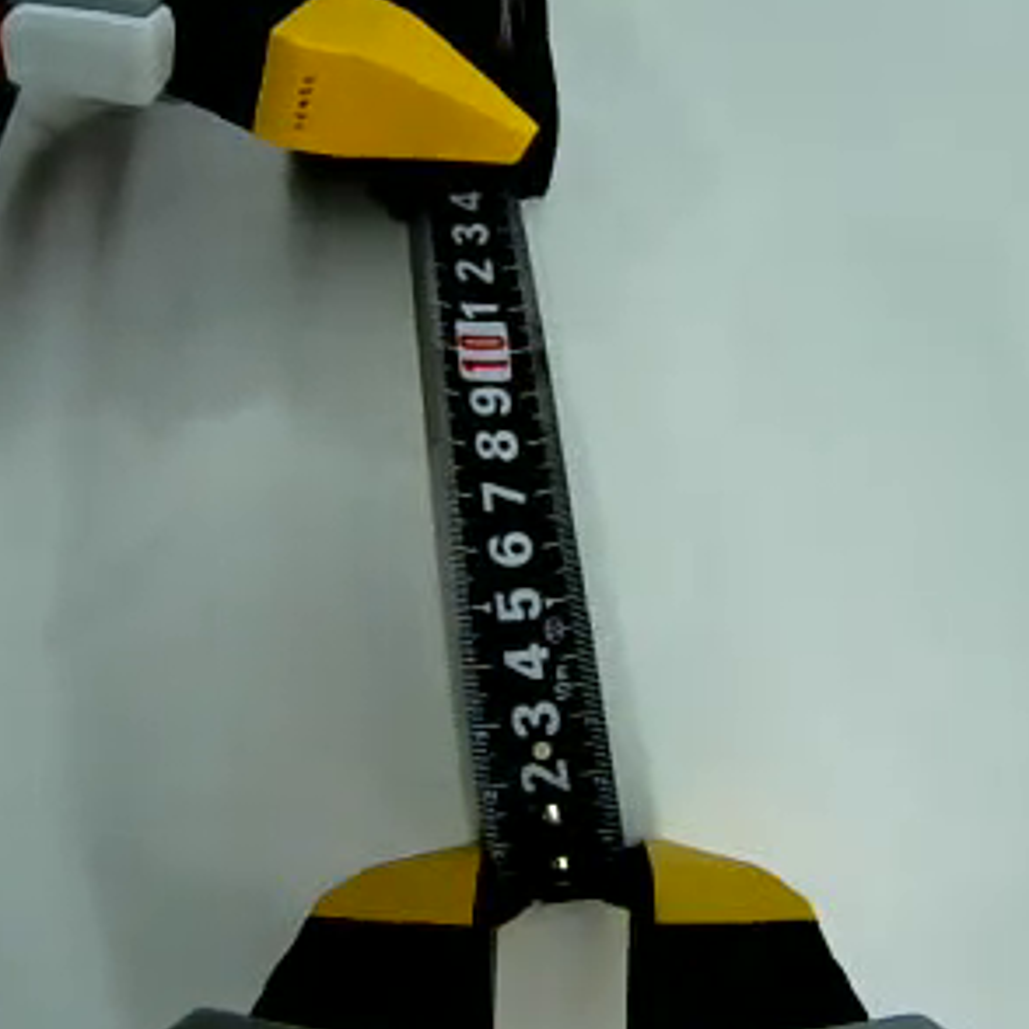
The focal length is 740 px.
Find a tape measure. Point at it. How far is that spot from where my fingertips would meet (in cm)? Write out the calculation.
Where the fingertips would meet: at (585, 819), depth ≈ 12.5 cm
Tape measure: at (530, 691), depth ≈ 11.2 cm
Ahead = object depth − fingertip depth = 11.2 − 12.5 = -1.3 cm
Right of the fingertips ≈ -0.9 cm
Down from the fingertips ≈ -2.9 cm
Total distance = √(ahead² + right² + down²) = √((-1.3)² + (-0.9)² + (-2.9)²) = 3.3 cm
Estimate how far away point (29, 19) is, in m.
0.081
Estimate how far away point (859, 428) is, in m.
0.144
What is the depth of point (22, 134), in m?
0.189
